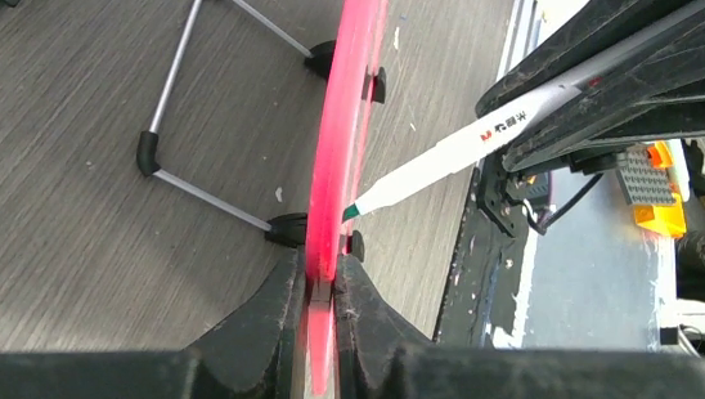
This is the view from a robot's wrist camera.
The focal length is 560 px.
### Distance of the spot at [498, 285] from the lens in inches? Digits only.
22.3

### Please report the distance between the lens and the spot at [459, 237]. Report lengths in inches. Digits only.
21.3

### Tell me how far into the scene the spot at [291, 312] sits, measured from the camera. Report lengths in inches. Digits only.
4.1

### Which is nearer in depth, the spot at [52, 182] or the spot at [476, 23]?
spot at [52, 182]

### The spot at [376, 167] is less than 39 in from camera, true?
Yes

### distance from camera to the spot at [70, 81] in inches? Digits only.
11.6

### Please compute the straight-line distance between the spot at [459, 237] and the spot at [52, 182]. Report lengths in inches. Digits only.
14.6

